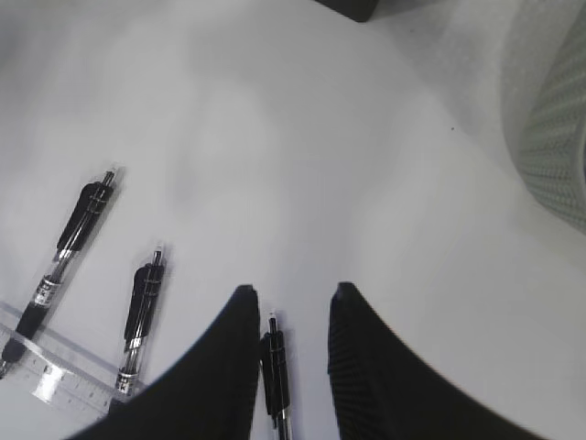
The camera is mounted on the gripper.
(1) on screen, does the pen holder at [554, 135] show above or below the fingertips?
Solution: above
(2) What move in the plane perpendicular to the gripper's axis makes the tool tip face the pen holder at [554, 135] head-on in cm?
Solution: 11.1 centimetres right and 2.1 centimetres up
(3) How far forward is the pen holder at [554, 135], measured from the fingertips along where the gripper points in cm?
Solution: about 7.9 centimetres
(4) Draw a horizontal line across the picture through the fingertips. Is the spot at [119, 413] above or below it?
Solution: below
